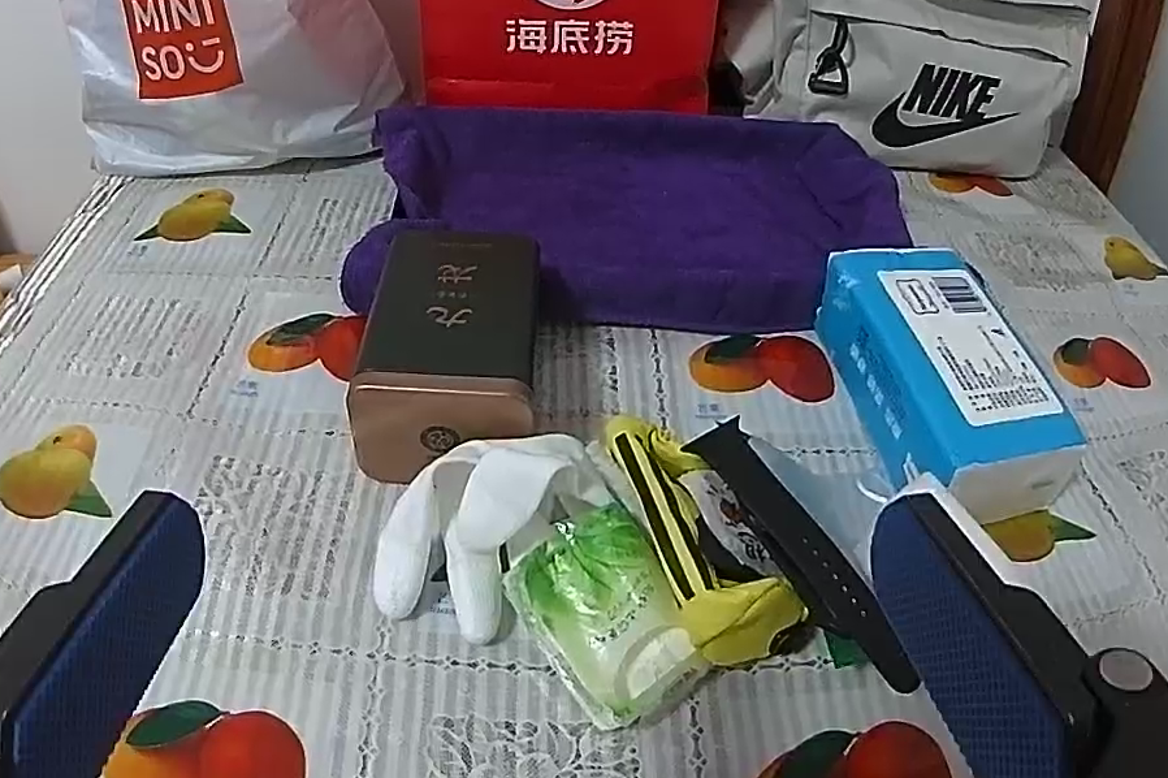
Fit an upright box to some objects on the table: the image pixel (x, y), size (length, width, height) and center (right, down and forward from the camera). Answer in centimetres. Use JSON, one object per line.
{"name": "green tissue packet", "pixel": [595, 595], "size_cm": [7.5, 5.2, 4.3], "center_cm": [0.7, 9.4, 29.8]}
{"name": "white glove", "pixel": [479, 498], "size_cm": [8.5, 5.3, 6.5], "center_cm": [-3.7, 6.2, 31.0]}

